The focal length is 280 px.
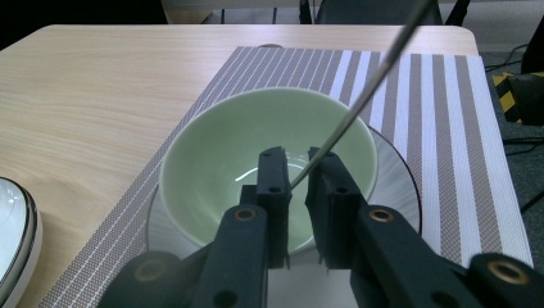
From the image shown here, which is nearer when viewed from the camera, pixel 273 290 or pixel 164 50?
pixel 273 290

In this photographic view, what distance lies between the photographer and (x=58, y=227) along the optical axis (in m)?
0.238

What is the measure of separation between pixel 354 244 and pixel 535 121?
133.7cm

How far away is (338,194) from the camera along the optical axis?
0.240ft

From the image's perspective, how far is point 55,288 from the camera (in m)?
0.202

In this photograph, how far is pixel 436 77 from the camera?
0.956 ft

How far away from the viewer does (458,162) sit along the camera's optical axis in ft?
0.722

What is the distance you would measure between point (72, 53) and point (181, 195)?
0.477 metres

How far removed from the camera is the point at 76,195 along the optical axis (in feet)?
0.849

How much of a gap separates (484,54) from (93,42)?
1654 millimetres

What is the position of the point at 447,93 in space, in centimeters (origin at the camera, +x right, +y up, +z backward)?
(17.4, 5.9, -27.4)

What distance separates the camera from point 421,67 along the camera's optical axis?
1.008 feet

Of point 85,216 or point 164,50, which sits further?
point 164,50

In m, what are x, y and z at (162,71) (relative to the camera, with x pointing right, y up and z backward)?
(-0.153, 0.115, -0.391)

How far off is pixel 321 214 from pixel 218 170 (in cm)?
13.2

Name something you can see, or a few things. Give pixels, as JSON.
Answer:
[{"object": "metal spoon", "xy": [366, 93]}]

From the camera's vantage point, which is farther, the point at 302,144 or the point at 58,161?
the point at 58,161

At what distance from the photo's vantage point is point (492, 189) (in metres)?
0.201
